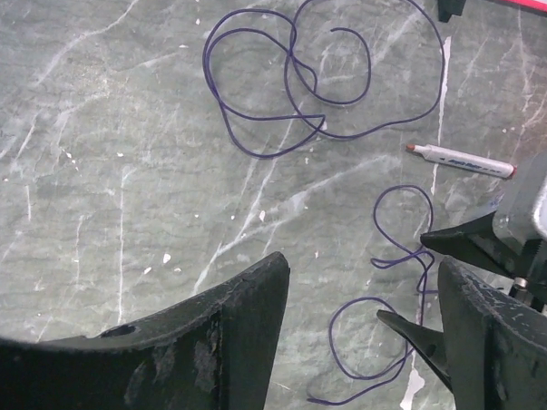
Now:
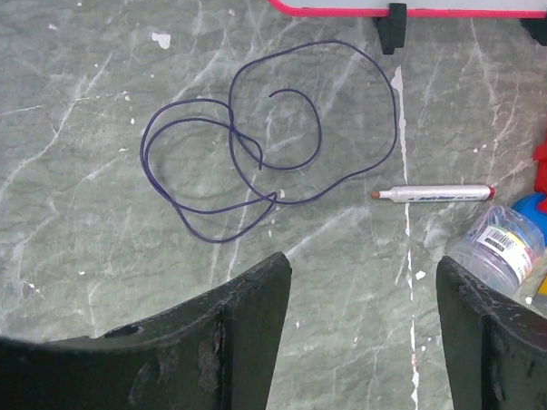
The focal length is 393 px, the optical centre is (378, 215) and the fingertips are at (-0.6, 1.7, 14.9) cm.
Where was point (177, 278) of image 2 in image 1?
[210, 182]
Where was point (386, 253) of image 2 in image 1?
[410, 206]
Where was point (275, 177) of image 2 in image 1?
[321, 108]
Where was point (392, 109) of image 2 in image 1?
[439, 73]
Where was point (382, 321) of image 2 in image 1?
[395, 270]
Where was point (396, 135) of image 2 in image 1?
[438, 98]
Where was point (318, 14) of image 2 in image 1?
out of view
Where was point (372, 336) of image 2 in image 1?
[384, 282]
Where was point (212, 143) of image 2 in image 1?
[269, 62]
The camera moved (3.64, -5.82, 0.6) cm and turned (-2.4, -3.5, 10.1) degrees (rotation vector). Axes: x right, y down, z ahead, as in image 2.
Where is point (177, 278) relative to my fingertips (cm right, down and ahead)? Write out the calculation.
Same point in image 1: (210, 182)
Lens distortion: small
With the camera's turn undone = (210, 182) rotated by (2.4, 3.5, -10.1) degrees = (233, 194)
Shift in y = 194 - 278 = -84 px
Pixels from centre = 194 - 215 = -21 px
Depth = (focal length * move down - pixels from centre * move ahead) / shift = (393 * (-5.82) - (-21) * 0.6) / (-84) = (-2287.26 - (-12.6)) / (-84) = -2274.66 / (-84) = 27.1 cm
Right of the camera ~ -14.0 cm
Down from the camera ~ 4.4 cm
From the fingertips = (right, down, depth) - fingertips = (-14.0, 4.4, 27.1) - (-0.6, 1.7, 14.9) = (-13.4, 2.7, 12.2) cm
Would the fingertips close on that exact spot? no
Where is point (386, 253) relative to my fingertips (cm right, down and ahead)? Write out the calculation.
Same point in image 1: (410, 206)
Lens distortion: small
With the camera's turn undone = (410, 206) rotated by (2.4, 3.5, -10.1) degrees = (431, 182)
Shift in y = 182 - 253 = -71 px
Pixels from centre = 182 - 215 = -33 px
Depth = (focal length * move down - pixels from centre * move ahead) / shift = (393 * (-5.82) - (-33) * 0.6) / (-71) = (-2287.26 - (-19.8)) / (-71) = -2267.46 / (-71) = 31.9 cm
Right of the camera = (x - centre x) * depth / focal length = (386 - 378) * 31.9 / 393 = 0.6 cm
Down from the camera = (y - centre y) * depth / focal length = (253 - 215) * 31.9 / 393 = 3.1 cm
From the fingertips = (right, down, depth) - fingertips = (0.6, 3.1, 31.9) - (-0.6, 1.7, 14.9) = (1.2, 1.4, 17.0) cm
Would the fingertips close on that exact spot? no
